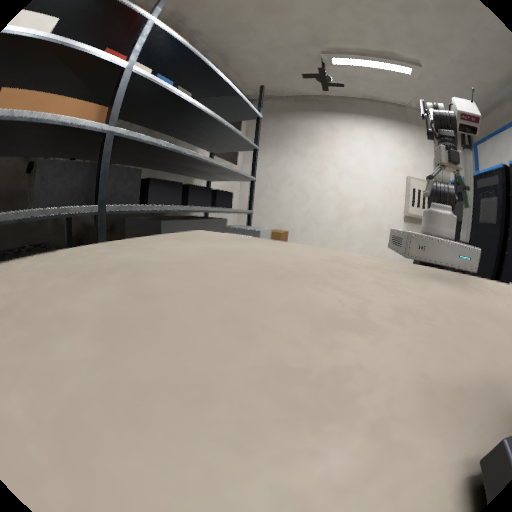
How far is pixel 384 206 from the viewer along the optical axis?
3724mm

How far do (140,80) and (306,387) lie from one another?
1.776m

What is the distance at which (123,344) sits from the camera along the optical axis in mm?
110

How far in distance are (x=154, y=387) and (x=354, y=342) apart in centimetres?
14.3

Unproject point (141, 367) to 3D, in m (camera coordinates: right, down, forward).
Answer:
(-0.067, 0.065, 0.095)

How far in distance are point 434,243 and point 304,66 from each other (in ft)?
14.006

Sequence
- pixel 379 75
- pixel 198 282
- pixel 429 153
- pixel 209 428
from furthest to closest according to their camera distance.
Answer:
pixel 429 153, pixel 379 75, pixel 198 282, pixel 209 428

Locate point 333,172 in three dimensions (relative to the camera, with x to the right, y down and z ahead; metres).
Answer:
(1.703, -1.835, 4.027)

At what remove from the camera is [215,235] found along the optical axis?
66.3 centimetres

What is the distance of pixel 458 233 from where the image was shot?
2020 millimetres

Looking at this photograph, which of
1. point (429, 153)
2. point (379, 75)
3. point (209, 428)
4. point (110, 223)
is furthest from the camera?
point (429, 153)

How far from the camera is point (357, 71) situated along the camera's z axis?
96.69 inches

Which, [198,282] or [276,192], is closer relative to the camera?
[198,282]

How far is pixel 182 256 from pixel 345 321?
291 mm

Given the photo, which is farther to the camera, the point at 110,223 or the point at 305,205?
the point at 305,205

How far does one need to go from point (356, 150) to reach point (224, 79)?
3.311 metres

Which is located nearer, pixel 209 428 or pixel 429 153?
pixel 209 428

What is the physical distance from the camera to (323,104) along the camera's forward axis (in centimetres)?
374.6

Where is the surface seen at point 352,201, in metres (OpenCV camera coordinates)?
(2.086, -1.178, 3.988)

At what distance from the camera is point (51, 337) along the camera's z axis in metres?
0.087

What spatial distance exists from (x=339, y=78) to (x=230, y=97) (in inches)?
107.98

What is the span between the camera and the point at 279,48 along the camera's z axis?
2270mm

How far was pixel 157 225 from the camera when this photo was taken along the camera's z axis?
1.656 metres
